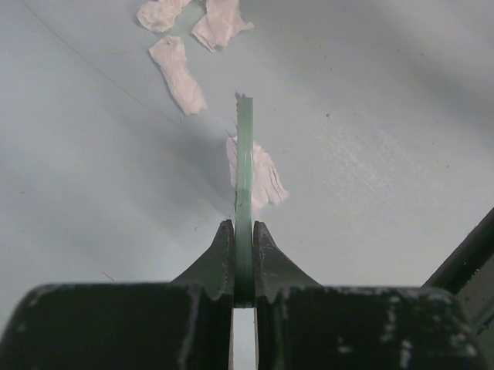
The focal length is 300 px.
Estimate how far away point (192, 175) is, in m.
0.370
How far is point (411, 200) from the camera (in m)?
0.391
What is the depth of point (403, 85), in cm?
38.0
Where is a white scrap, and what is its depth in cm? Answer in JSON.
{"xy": [167, 52], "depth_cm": 35.7}
